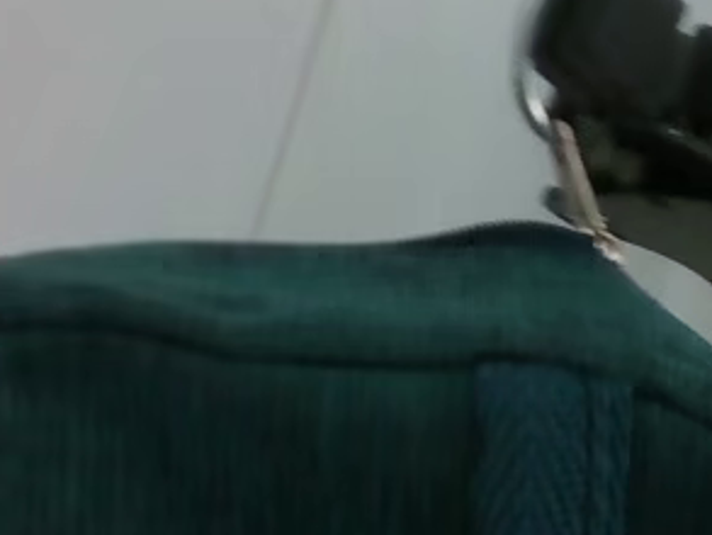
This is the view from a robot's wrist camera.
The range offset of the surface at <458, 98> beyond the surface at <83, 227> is 23 centimeters.
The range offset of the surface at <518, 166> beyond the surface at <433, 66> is 13 centimeters.
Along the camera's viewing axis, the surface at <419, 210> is 81 centimeters out.
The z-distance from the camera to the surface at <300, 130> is 68 centimeters.
